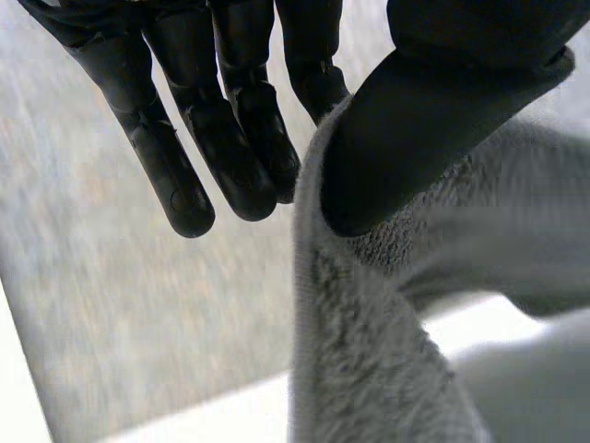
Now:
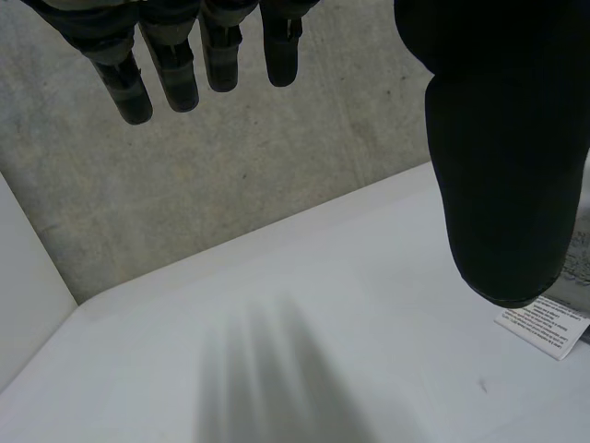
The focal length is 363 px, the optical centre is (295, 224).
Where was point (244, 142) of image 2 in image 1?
[258, 289]
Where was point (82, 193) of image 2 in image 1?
[89, 336]
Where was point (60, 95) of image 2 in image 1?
[84, 241]
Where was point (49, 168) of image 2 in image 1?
[60, 310]
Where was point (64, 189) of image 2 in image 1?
[72, 332]
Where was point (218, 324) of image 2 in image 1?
out of view
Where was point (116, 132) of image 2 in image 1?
[132, 276]
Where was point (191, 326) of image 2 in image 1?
out of view
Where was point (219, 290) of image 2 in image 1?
out of view
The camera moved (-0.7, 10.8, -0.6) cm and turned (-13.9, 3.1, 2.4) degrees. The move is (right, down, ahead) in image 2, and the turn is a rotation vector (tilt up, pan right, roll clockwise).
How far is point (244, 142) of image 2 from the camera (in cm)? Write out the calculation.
Same point in image 1: (258, 289)
Lens distortion: small
Corrected for the turn = (258, 289) rotated by (13.9, -3.1, -2.4) degrees = (240, 202)
Shift in y = 202 - 142 = 60 px
Pixels from centre = 202 - 224 = -22 px
Depth = (focal length * move down - pixels from centre * move ahead) / shift = (363 * 10.8 - (-22) * (-0.6)) / 60 = (3920.4 - 13.2) / 60 = 3907.2 / 60 = 65.1 cm
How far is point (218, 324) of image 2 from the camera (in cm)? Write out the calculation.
Same point in image 1: out of view, so can't triangulate
Depth by eye ~ 37.1 cm
